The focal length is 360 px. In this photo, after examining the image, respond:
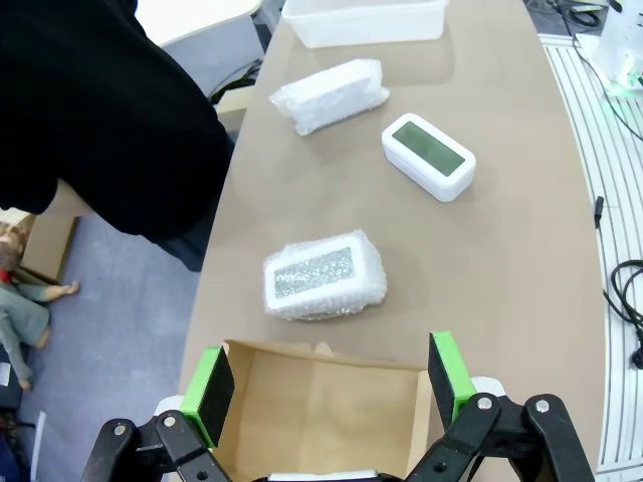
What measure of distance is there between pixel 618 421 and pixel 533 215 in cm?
38.7

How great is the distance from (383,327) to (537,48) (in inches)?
24.03

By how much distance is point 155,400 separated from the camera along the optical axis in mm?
1540

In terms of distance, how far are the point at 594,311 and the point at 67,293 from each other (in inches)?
101.09

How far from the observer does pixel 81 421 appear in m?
1.61

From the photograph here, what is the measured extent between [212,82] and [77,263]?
1512 mm

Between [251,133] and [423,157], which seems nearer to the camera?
[423,157]

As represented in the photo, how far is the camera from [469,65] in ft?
1.91

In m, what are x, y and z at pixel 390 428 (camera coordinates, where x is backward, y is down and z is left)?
(-0.406, 0.222, -0.079)

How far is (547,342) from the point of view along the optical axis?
0.39m

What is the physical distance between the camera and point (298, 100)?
54.1cm

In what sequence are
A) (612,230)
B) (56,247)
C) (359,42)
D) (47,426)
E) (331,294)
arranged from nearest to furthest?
(331,294)
(612,230)
(359,42)
(47,426)
(56,247)

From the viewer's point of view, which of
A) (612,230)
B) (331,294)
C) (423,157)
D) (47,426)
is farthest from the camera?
(47,426)

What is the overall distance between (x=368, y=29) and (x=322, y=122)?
231 mm

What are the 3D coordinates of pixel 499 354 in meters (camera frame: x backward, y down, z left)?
(-0.404, 0.134, -0.216)

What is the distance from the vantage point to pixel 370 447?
40.2 cm

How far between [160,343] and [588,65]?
2.02 m

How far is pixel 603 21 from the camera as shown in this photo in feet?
5.18

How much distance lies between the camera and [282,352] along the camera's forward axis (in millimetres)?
451

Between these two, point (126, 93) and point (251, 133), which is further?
point (251, 133)

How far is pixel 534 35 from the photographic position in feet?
1.88

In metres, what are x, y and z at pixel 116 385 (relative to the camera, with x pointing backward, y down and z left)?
(-1.633, 0.739, 1.122)

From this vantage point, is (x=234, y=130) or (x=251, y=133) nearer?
(x=251, y=133)
